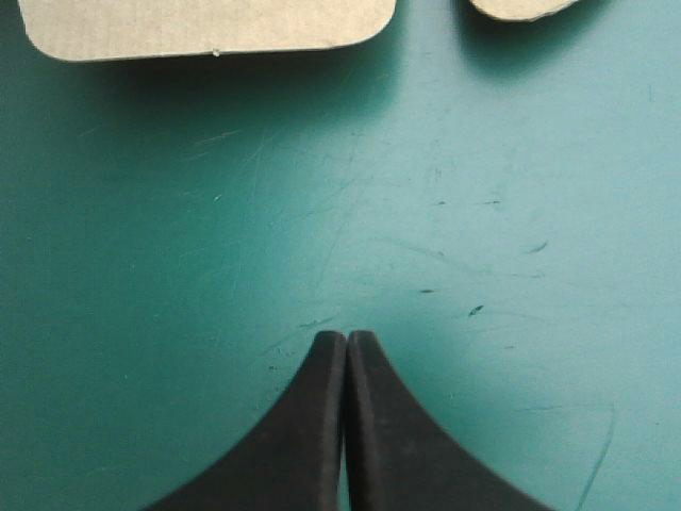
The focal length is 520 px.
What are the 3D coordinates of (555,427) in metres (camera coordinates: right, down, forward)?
(0.074, 0.068, 0.182)

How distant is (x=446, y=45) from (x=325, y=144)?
0.063 m

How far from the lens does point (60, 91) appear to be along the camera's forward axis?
0.762 ft

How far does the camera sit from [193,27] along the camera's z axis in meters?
0.179

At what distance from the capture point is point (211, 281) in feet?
0.681

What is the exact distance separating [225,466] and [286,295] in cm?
13.5

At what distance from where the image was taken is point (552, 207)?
19.6 cm

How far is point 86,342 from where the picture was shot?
21.0 centimetres

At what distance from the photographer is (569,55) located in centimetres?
20.4

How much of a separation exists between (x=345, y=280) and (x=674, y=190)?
0.123 metres

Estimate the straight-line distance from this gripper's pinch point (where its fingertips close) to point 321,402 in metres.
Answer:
0.036

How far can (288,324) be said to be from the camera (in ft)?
0.658

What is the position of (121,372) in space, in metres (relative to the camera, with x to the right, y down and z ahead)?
(-0.084, 0.055, 0.206)

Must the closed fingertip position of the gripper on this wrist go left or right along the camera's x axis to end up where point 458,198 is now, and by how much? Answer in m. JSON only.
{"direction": "right", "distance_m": 0.044}

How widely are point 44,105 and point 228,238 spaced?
10.5cm

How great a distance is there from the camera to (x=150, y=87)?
22.7 centimetres

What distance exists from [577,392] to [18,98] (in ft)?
0.841

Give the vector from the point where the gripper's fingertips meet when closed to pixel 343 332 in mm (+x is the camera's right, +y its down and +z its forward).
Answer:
(0, 6, 75)

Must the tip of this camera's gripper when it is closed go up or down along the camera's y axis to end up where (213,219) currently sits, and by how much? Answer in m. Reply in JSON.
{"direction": "up", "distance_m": 0.037}

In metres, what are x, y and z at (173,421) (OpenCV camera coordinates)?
(-0.062, 0.072, 0.199)

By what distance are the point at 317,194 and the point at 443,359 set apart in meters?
0.079

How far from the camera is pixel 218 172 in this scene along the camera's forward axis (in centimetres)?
21.6
